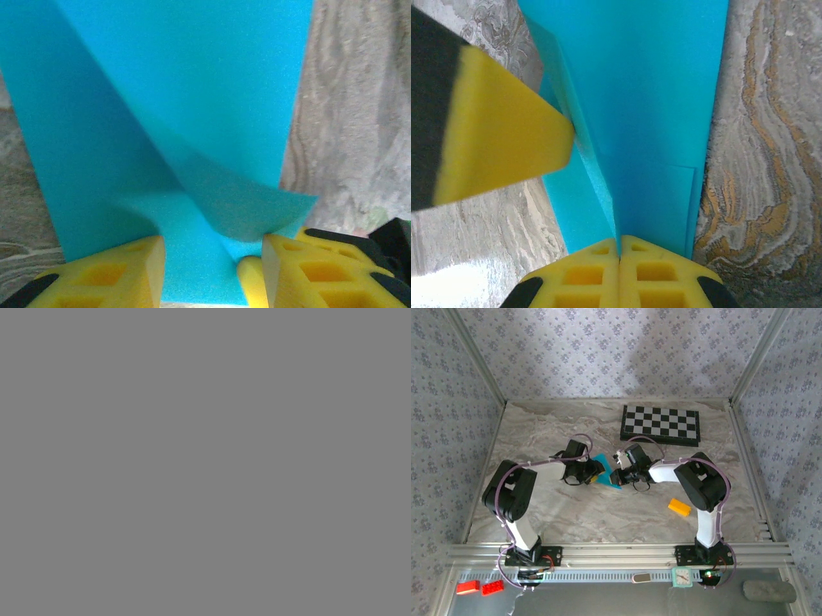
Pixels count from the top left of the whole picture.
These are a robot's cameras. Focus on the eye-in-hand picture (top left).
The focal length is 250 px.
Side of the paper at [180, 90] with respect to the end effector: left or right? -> Left.
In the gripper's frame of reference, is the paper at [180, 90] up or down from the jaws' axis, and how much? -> 5.6 centimetres up.
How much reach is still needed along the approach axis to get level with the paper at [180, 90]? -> About 0.9 centimetres.
